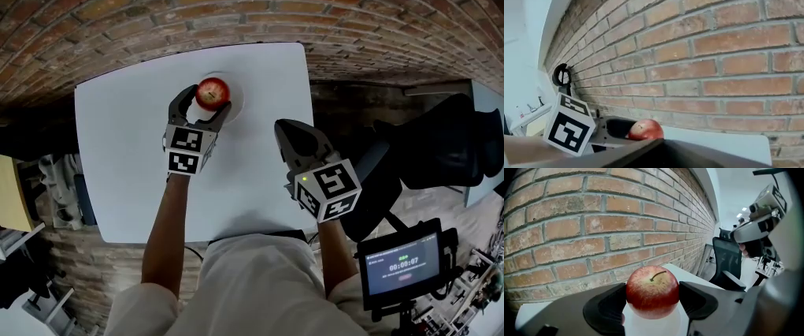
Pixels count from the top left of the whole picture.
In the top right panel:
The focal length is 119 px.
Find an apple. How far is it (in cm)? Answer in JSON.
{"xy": [646, 130], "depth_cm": 23.8}
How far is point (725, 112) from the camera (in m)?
0.318
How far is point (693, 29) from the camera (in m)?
0.279
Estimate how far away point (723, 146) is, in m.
0.301
